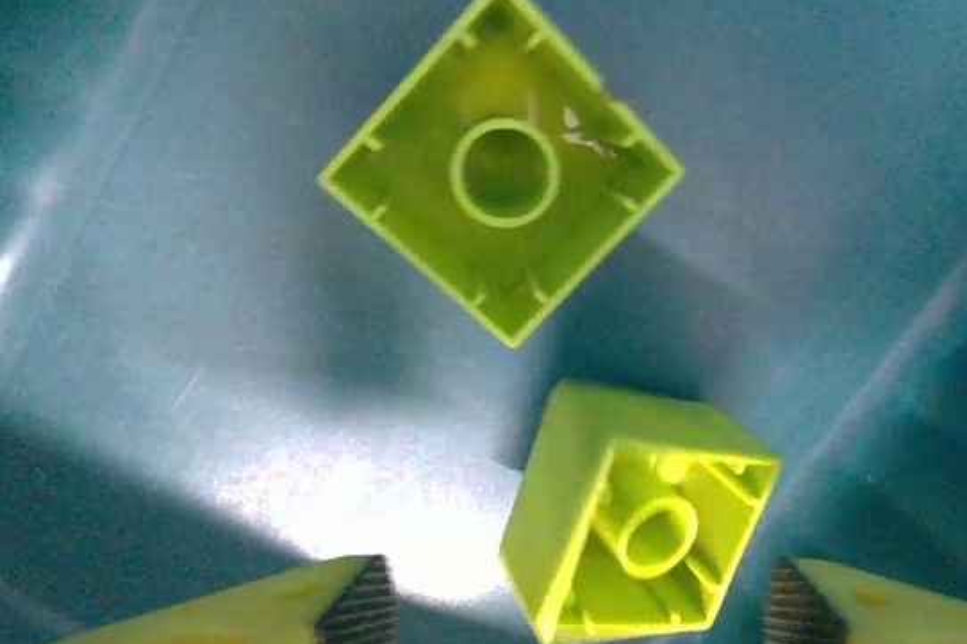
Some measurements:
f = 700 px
lateral gap to the lime green lego at (502, 170): 1.2 centimeters to the left
axial distance tip to the lime green lego at (502, 170): 3.1 centimeters
